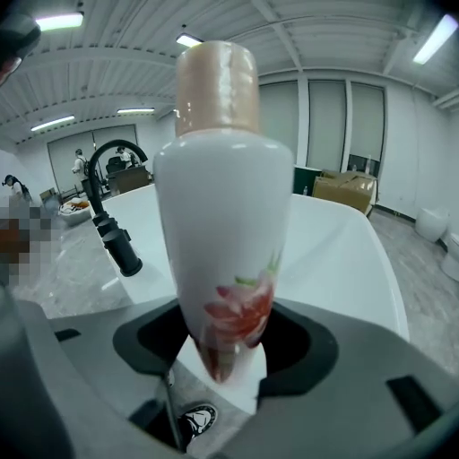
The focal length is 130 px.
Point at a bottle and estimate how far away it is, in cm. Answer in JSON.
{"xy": [223, 179], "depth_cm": 5.4}
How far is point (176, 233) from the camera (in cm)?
6.4
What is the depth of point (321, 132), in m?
2.369
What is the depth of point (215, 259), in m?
0.062
